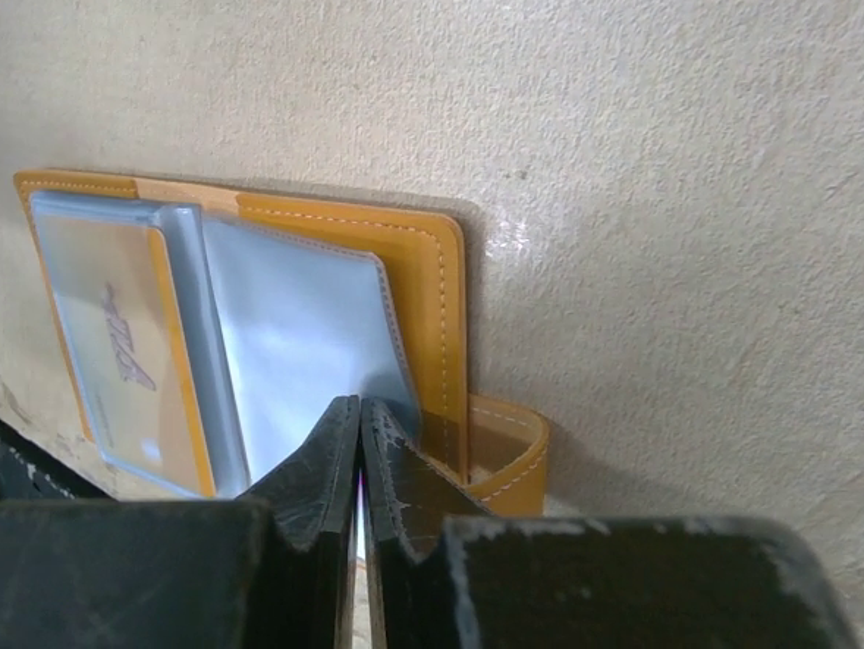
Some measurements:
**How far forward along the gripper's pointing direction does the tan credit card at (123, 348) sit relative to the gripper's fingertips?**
3.9 centimetres

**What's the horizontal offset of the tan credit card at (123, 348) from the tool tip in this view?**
left by 7.2 centimetres

